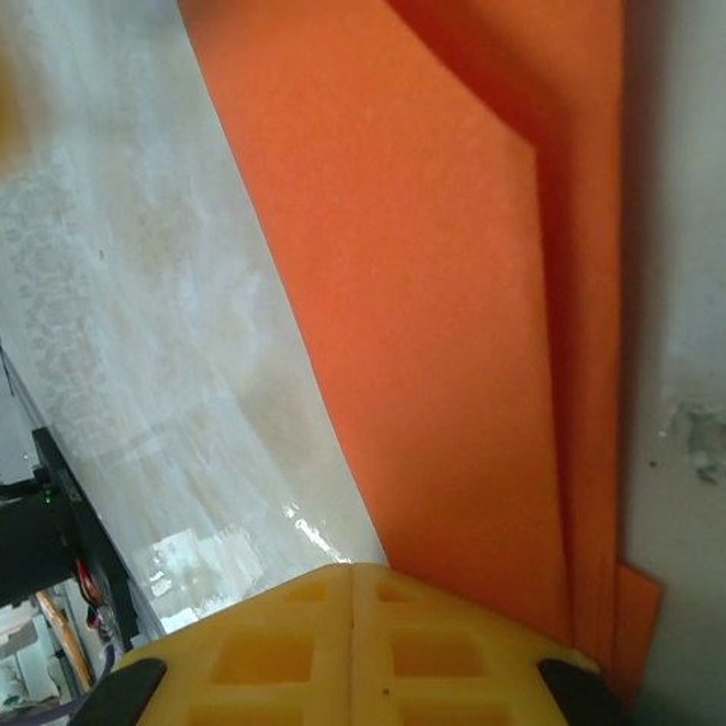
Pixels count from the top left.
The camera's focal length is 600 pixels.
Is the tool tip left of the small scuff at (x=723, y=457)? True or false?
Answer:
True.
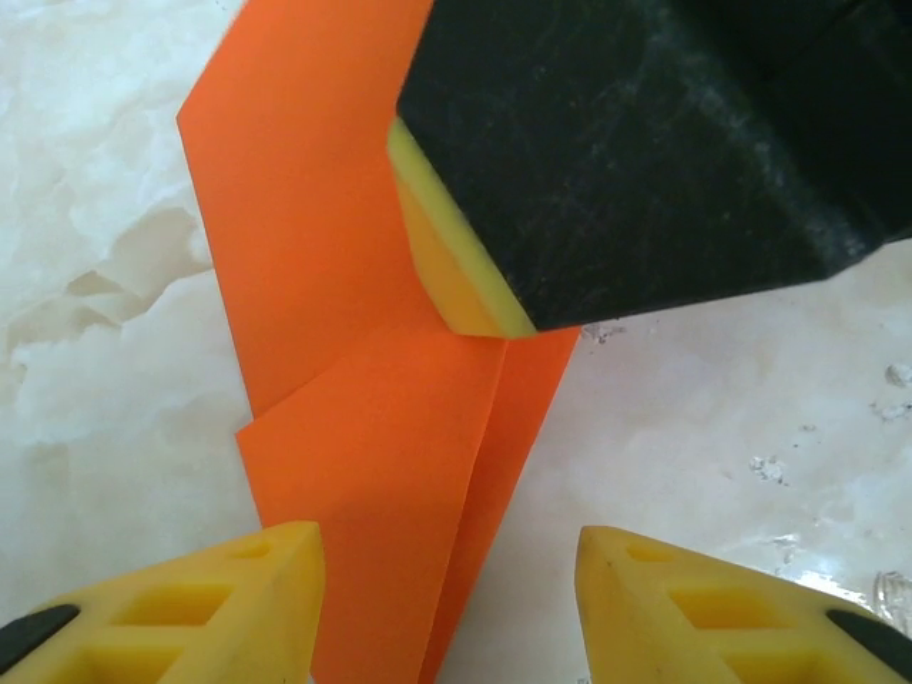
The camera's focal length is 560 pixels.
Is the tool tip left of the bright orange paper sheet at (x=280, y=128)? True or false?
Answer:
False.
